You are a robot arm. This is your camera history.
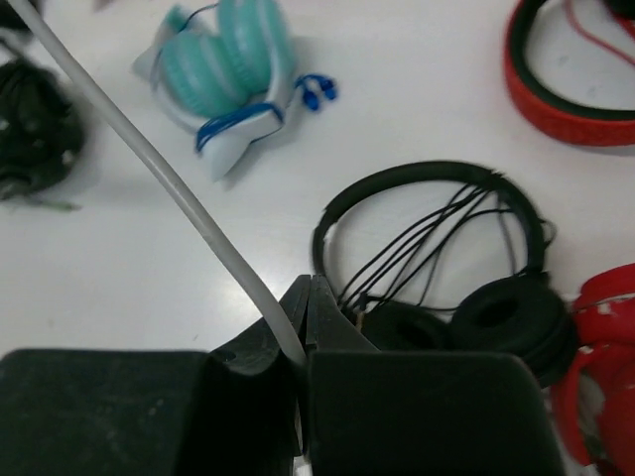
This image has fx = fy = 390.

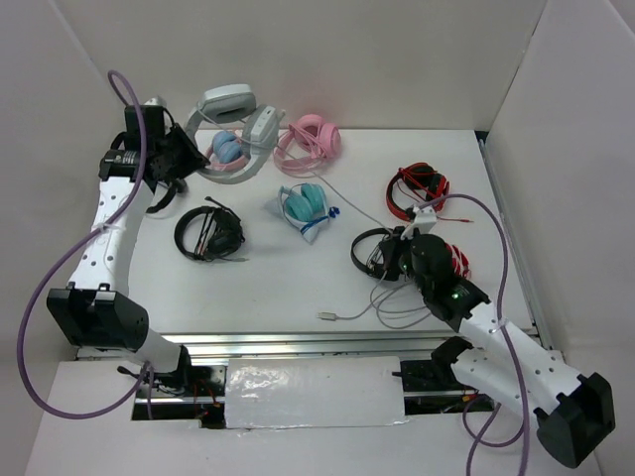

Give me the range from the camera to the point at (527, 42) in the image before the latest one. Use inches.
11.7
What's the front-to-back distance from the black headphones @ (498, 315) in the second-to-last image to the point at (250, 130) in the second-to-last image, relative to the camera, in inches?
4.5
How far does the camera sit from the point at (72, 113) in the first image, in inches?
16.4
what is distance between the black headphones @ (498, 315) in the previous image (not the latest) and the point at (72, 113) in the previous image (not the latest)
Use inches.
18.0
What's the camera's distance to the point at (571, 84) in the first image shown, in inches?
12.2
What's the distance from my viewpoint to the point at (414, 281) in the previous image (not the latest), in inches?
11.6
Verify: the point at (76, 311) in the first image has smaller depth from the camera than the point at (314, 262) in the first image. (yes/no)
no
